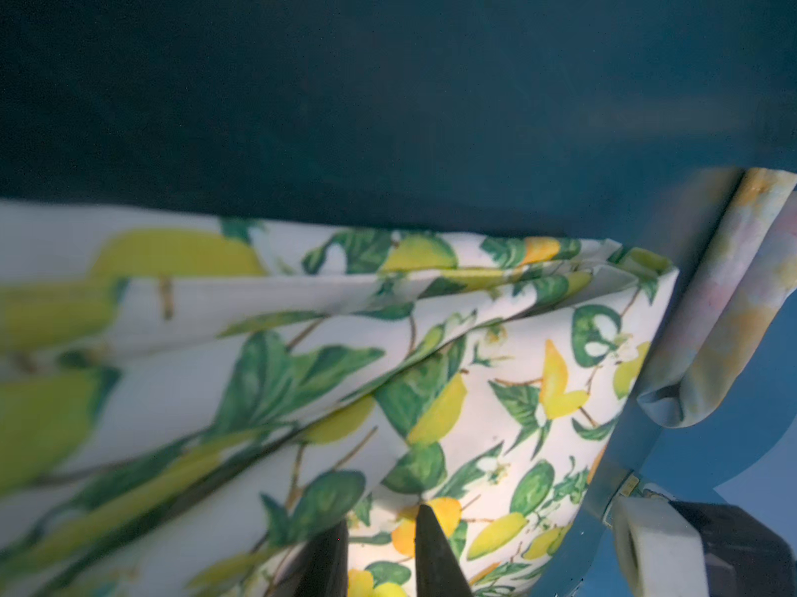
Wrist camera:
Along the gripper's own axes, the cloth located at (x=80, y=454) is offset from the fingertips by 4.8 cm to the left, 4.6 cm up and 2.5 cm back.
